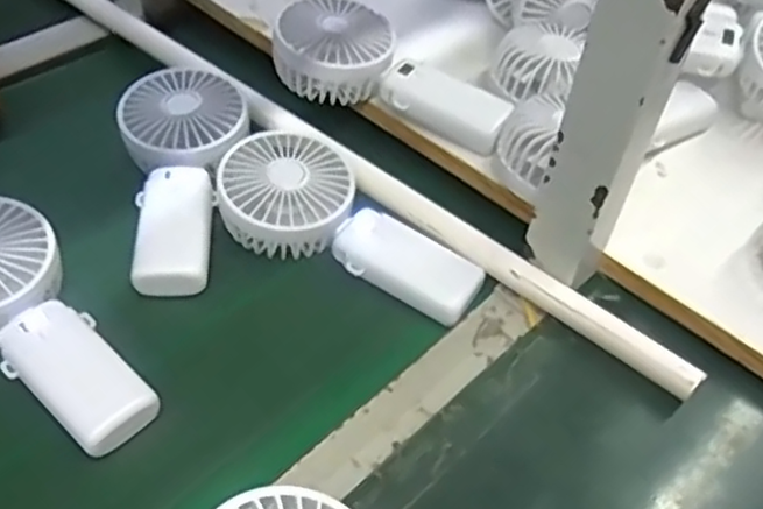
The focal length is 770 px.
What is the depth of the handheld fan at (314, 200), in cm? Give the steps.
Opposite edges: (216, 170), (485, 273)
Real size: about 18.6 cm
Size in pixels = sqrt((485 - 216)^2 + (273 - 170)^2) = 288 px
Depth = focal length * real size / size in pixels = 770 * 18.6 / 288 = 49.7 cm
